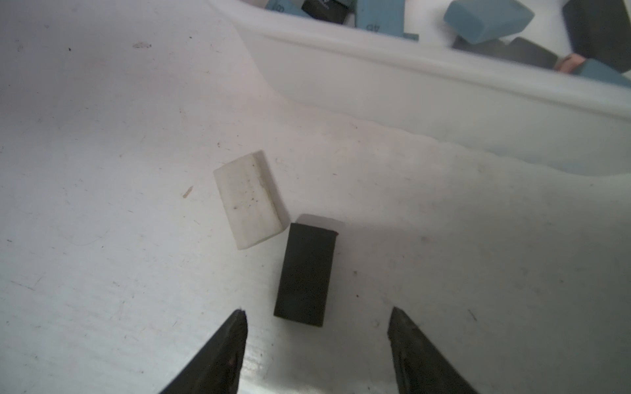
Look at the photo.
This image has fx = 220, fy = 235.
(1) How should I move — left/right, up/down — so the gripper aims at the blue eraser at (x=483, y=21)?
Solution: Move 0.087 metres right and 0.112 metres up to align with the blue eraser at (x=483, y=21).
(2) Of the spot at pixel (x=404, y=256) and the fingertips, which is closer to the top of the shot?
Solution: The spot at pixel (x=404, y=256) is nearer the top of the shot than the fingertips.
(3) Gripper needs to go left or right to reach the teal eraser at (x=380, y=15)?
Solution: From what I can see, right.
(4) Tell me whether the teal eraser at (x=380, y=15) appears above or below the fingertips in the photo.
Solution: In the photo, the teal eraser at (x=380, y=15) is above the fingertips.
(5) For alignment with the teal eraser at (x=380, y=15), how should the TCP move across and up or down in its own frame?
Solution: To center the teal eraser at (x=380, y=15) on the tool axis, the gripper moves 0.032 metres right and 0.114 metres up.
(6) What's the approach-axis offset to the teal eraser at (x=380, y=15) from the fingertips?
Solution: Approximately 0.079 metres.
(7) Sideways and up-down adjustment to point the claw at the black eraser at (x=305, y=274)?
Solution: Needs 0.006 metres left and 0.005 metres up to point at the black eraser at (x=305, y=274).
